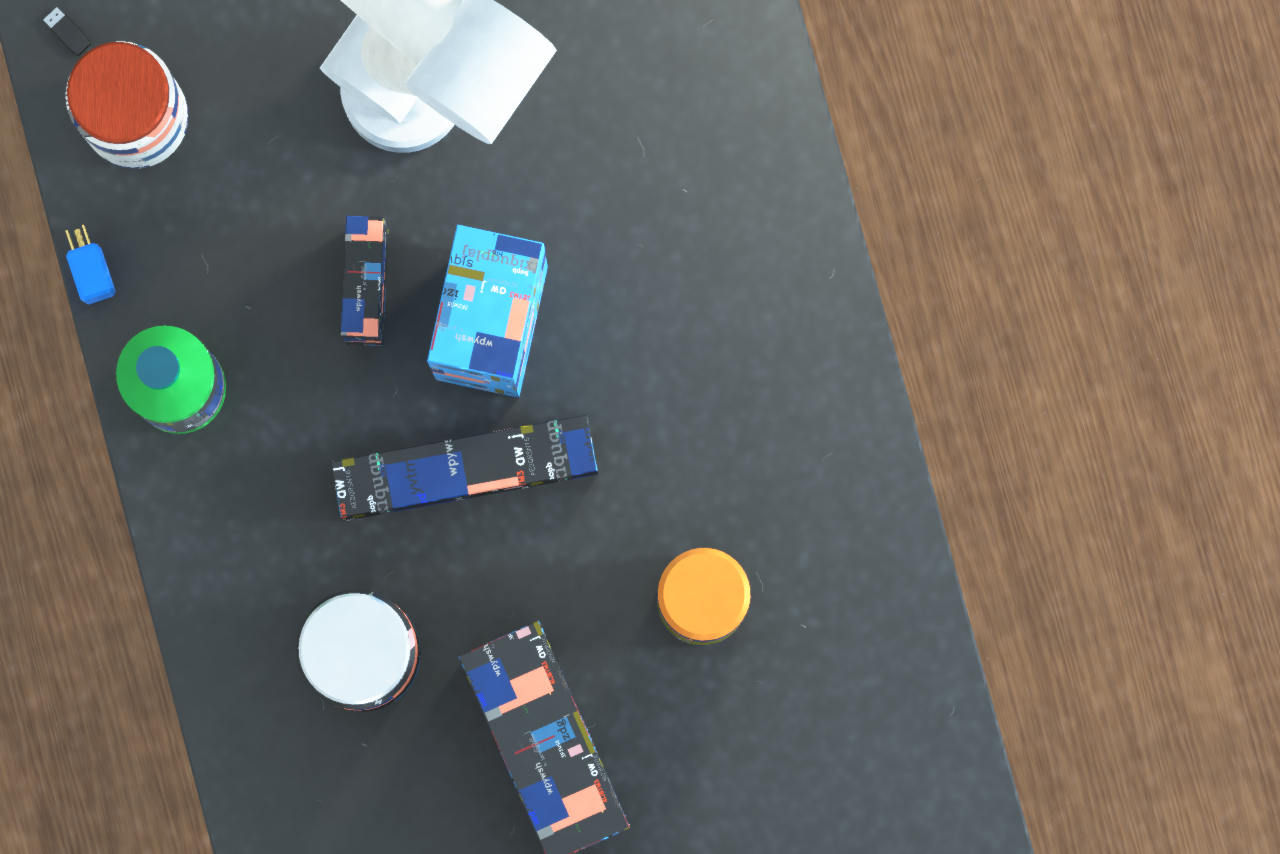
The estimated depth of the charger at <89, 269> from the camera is 3.52 m.
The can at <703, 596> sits 3.42 m from the camera.
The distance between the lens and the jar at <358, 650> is 3.43 m.
